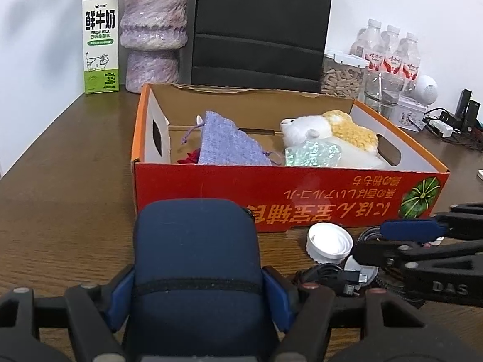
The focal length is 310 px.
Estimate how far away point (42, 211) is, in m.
0.27
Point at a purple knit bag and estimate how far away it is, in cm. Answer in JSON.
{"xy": [225, 146], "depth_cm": 32.0}
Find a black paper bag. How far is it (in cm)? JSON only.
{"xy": [262, 13], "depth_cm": 49.9}
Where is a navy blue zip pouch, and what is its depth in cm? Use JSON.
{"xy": [196, 245], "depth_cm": 14.2}
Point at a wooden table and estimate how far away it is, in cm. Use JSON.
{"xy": [46, 216], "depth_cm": 26.9}
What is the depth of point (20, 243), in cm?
23.8
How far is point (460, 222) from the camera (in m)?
0.17
